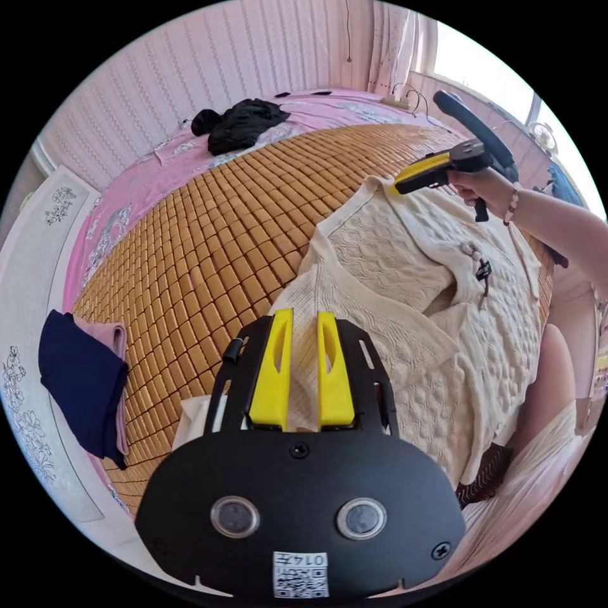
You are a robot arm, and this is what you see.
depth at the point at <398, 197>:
27.2 cm
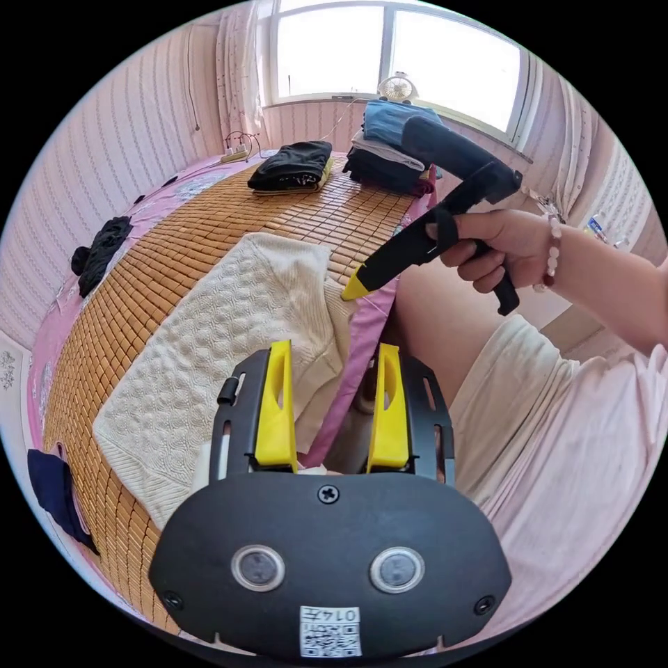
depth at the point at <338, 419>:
25.9 cm
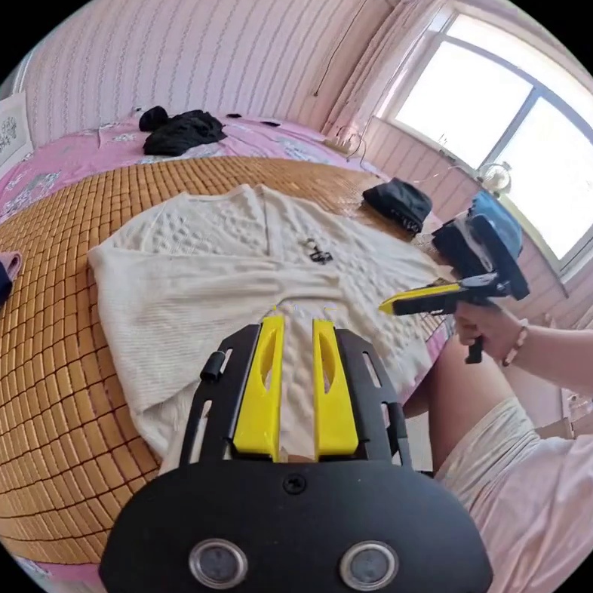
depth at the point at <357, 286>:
39.6 cm
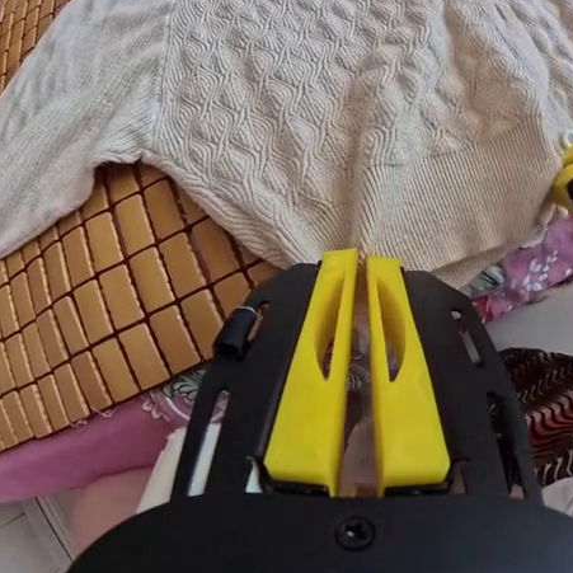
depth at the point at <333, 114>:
19.6 cm
